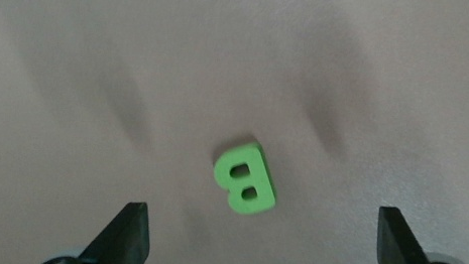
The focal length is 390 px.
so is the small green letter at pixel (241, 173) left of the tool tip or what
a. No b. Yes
b
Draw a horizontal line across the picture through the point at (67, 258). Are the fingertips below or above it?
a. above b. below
a
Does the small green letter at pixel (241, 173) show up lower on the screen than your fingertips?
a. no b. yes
a
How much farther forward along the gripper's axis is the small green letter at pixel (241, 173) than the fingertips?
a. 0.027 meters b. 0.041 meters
a
